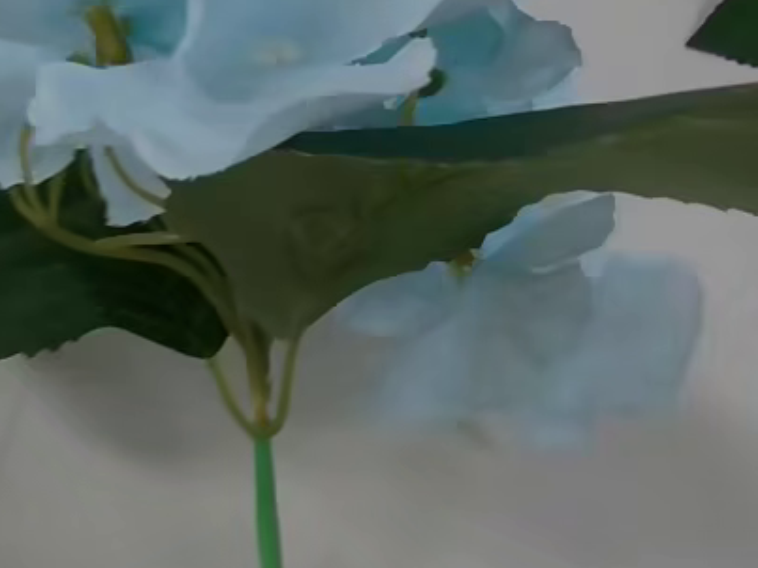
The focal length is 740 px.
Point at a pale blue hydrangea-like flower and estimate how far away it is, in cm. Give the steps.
Location: (471, 354)
Opposite edges: (379, 400), (689, 269)
Apparent span = √((689 - 379)² + (400 - 269)²) = 337 px
Real span ≈ 8.4 cm
Depth = focal length · real span / apparent span = 740 · 8.4 / 337 = 18.4 cm
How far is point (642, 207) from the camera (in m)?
0.19
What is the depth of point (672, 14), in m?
0.19
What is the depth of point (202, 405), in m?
0.20
